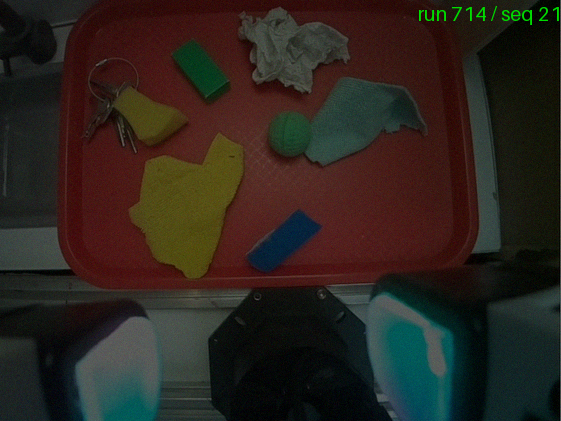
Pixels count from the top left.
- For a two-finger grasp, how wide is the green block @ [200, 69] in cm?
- about 3.0cm
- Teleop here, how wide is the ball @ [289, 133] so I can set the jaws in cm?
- about 4.0cm
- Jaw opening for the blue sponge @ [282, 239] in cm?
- about 2.8cm
